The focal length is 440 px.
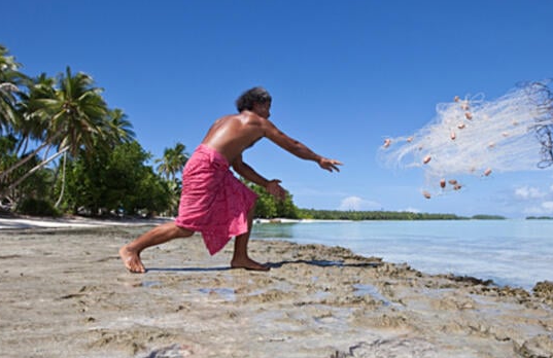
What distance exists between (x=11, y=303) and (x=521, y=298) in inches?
170

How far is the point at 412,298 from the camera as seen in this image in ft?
12.6

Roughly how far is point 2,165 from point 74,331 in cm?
4690

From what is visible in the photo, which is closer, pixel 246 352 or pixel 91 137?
pixel 246 352

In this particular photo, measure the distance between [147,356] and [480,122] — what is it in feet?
18.0

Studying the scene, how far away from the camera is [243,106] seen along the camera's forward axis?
17.7 ft

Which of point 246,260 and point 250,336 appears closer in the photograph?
point 250,336

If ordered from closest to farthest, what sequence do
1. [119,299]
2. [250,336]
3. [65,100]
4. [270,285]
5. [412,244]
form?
1. [250,336]
2. [119,299]
3. [270,285]
4. [412,244]
5. [65,100]

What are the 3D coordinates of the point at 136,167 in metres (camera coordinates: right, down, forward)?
(-13.69, -1.02, 45.76)

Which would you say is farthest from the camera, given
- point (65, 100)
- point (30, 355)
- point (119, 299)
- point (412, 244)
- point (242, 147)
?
point (65, 100)

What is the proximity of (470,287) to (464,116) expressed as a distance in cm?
250

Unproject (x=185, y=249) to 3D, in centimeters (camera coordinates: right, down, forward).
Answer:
(-193, 156, 973)

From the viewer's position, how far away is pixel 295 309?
3272mm

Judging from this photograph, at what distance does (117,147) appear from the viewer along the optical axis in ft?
153

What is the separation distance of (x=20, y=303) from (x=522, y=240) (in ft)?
58.2

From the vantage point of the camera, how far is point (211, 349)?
7.23ft

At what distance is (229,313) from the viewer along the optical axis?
304cm

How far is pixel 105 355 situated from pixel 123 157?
44.6 meters

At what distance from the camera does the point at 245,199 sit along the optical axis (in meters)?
5.33

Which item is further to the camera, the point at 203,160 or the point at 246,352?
the point at 203,160

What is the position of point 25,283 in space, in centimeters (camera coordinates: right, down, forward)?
(-227, 97, 423)

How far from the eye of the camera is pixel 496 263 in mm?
8322

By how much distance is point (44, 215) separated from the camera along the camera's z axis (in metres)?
38.7
